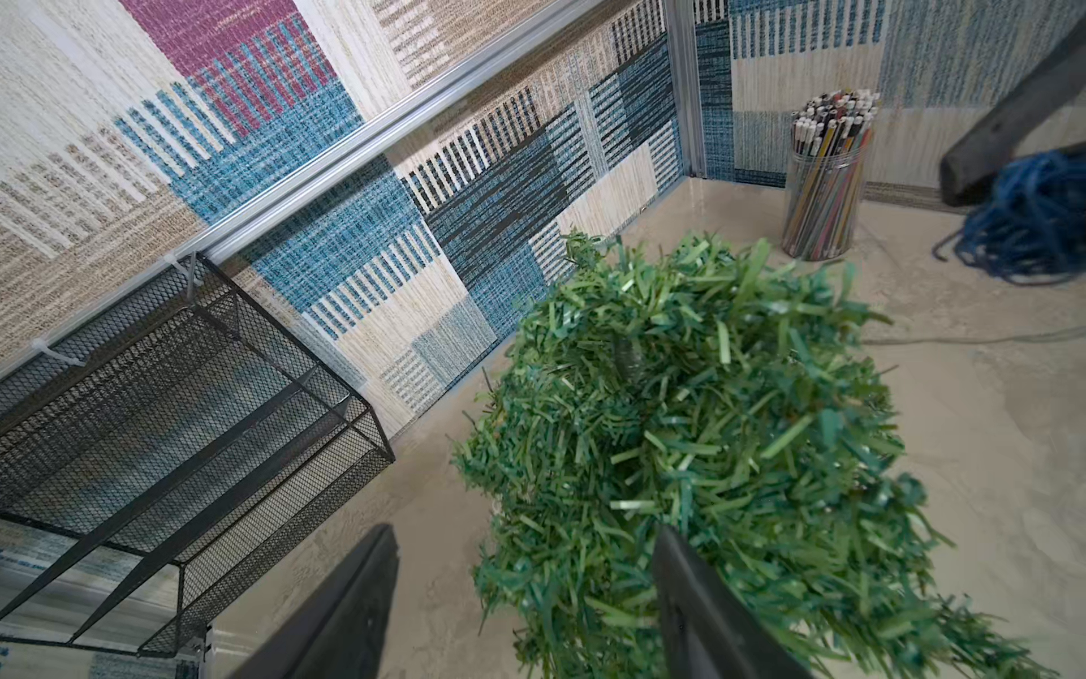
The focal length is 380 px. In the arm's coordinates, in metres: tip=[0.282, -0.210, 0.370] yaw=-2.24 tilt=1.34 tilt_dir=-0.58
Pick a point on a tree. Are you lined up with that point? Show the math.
Tree: at (705, 422)
Going straight down, the gripper lands at: (591, 612)
Gap right in the picture ~ 0.053 m
Gap up in the picture ~ 0.037 m
Picture right, in the arm's axes = (cos(yaw), sin(yaw)) = (cos(-2.24), sin(-2.24)) = (-0.620, -0.784)
Picture up, in the arm's axes = (-sin(yaw), cos(yaw)) = (0.784, -0.620)
Move = gap right * picture right + gap up * picture up = 0.053 * (-0.620, -0.784) + 0.037 * (0.784, -0.620) = (-0.004, -0.064) m
Target = tip + move = (0.282, -0.210) + (-0.004, -0.064) = (0.278, -0.274) m
Length of the move = sqrt((-0.004)**2 + (-0.064)**2) = 0.064 m
Lined up (within 0.02 m)? 0.064 >= 0.02, so no
